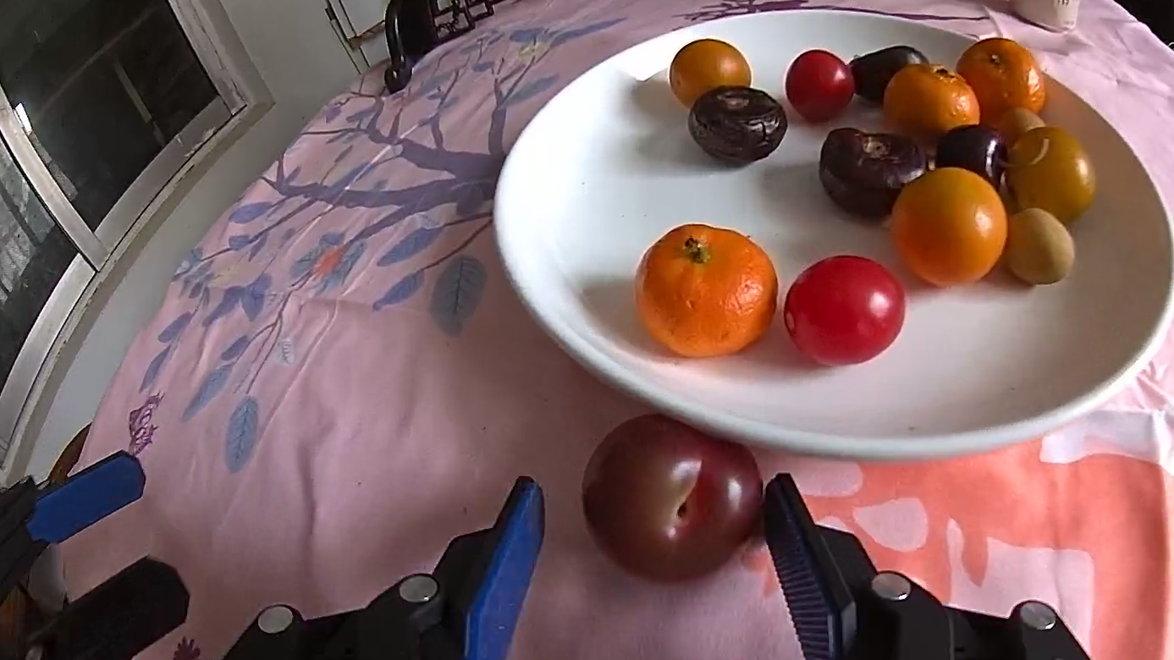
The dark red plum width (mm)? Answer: ~40 millimeters
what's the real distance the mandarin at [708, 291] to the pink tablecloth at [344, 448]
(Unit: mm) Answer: ~145 millimeters
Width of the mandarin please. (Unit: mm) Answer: ~38 millimeters
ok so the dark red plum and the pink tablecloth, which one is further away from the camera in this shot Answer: The pink tablecloth
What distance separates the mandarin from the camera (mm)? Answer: ~130 millimeters
